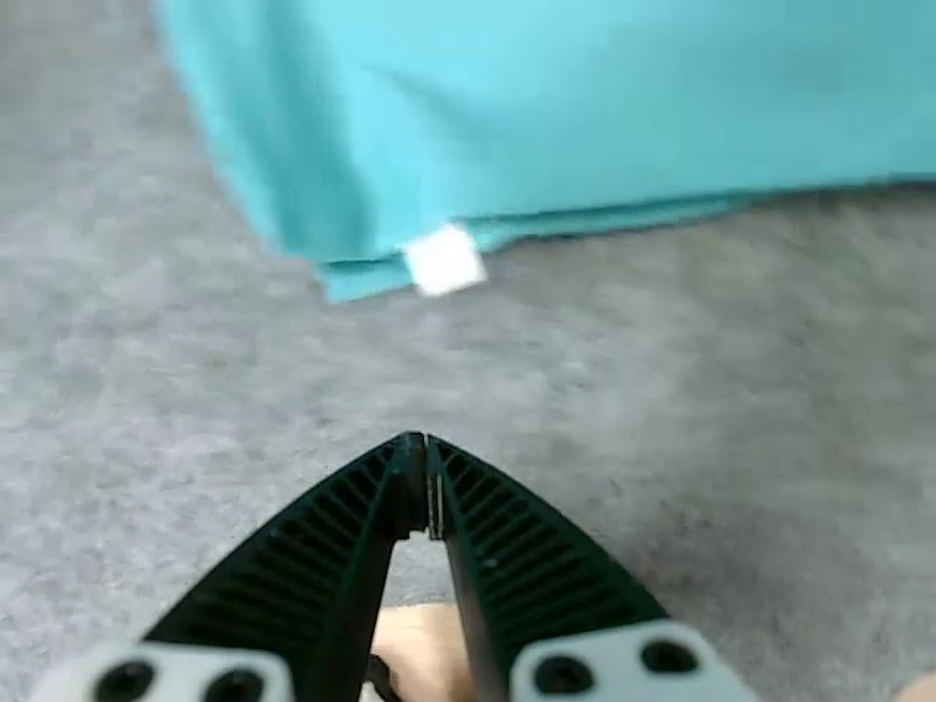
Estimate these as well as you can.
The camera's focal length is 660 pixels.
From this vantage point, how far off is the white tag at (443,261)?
Close to 15.4 cm.

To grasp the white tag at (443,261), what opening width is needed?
About 1.7 cm.

